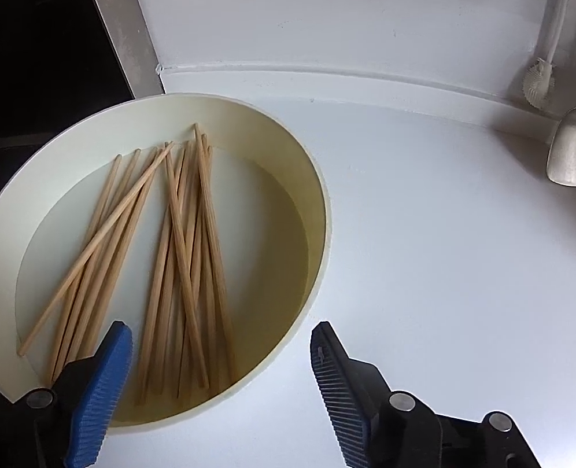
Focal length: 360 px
What depth does the camera see point (34, 196) at, in centimetres? 27.6 centimeters
Distance from camera to point (100, 390): does it exceed 4.7 centimeters? Reply YES or NO. YES
How far is point (291, 317) away from point (313, 45), in centimetres? 29.8 centimeters
Determine whether point (146, 238) or point (313, 45) is closer to the camera. Point (146, 238)
How much distance lies between point (375, 236) and point (100, 390), point to point, in centimetres? 26.2 centimeters
What distance separates point (375, 236) from the camera, in centimetres? 30.5 centimeters
Looking at this photo, what's the depth of point (216, 124), in centimetres? 31.0 centimeters
what is distance of point (291, 317) to the camera
Answer in centimetres. 24.0 centimeters
